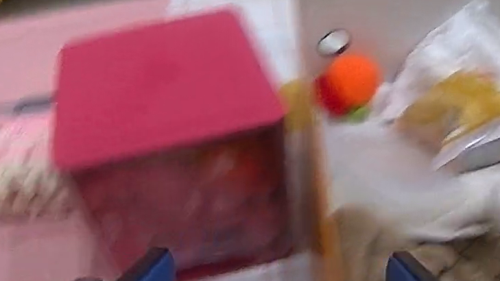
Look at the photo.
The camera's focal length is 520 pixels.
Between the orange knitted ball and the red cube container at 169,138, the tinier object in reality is the orange knitted ball.
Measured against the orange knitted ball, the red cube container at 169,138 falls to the left in the image.
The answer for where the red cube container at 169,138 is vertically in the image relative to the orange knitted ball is down.
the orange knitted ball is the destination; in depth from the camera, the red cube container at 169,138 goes farther
